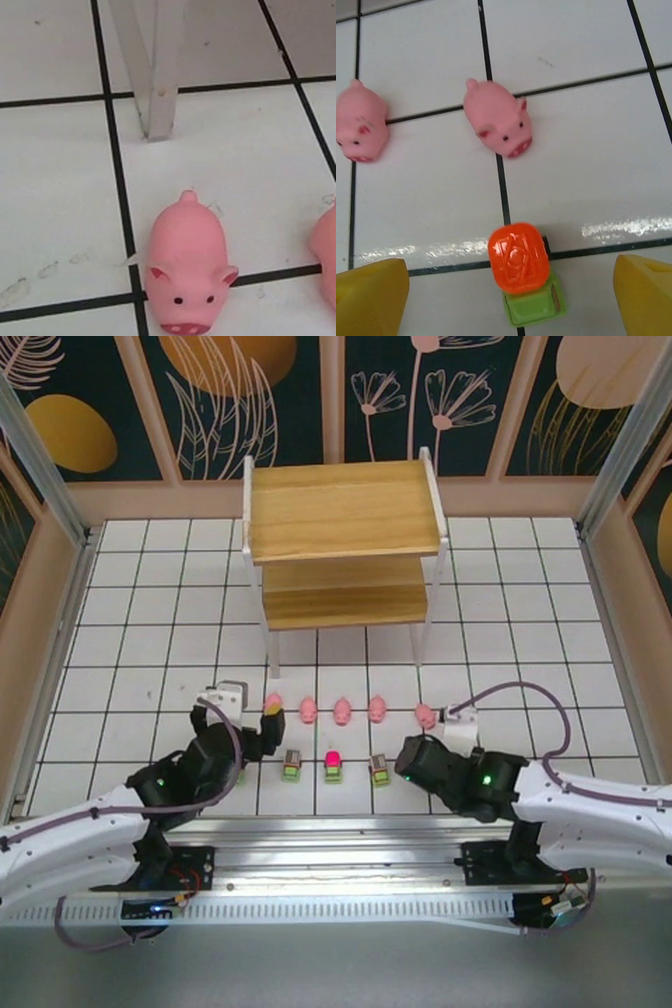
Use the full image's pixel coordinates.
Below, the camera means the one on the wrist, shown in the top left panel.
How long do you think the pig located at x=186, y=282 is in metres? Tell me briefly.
It measures roughly 0.046 m.
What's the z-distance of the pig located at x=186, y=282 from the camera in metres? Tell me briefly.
About 0.191 m from the camera.
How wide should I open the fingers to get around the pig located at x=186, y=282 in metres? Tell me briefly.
I'd estimate 0.033 m.
